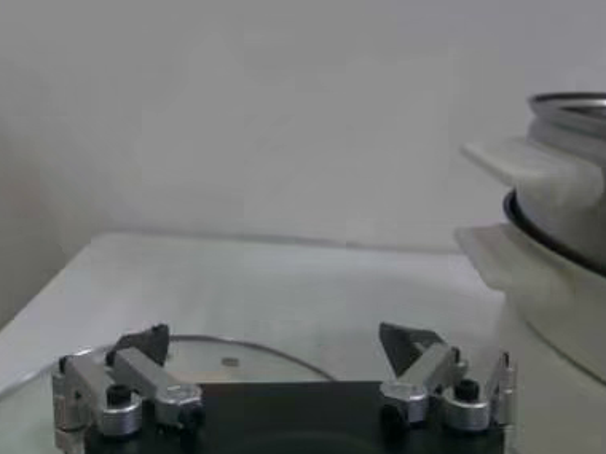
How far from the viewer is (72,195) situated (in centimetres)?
65.3

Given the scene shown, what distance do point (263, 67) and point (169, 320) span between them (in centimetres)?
30.7

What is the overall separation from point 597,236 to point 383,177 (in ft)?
1.272

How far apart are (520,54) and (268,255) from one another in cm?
36.1

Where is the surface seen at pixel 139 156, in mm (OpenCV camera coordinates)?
(-205, -88, 636)

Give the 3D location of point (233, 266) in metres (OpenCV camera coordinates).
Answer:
(-0.080, 0.045, 0.593)

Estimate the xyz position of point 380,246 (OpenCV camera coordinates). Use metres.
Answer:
(0.096, 0.024, 0.681)

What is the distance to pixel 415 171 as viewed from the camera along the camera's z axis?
645mm

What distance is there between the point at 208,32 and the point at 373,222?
0.304 metres

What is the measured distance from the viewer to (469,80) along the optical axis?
606 millimetres

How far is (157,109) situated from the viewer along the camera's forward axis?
614mm

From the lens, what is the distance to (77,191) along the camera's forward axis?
2.135 ft

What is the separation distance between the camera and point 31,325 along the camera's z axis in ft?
1.469

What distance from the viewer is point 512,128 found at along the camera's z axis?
0.627 m

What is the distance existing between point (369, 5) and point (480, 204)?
272mm

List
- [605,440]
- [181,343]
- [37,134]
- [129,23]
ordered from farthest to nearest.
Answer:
[37,134], [129,23], [181,343], [605,440]

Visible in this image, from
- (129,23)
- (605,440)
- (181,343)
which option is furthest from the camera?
(129,23)

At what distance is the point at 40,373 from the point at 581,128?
395 millimetres

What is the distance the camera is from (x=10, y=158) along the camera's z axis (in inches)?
24.94

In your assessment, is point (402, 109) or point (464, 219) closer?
point (402, 109)

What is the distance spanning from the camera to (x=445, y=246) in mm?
682

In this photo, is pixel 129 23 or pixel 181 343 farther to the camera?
pixel 129 23
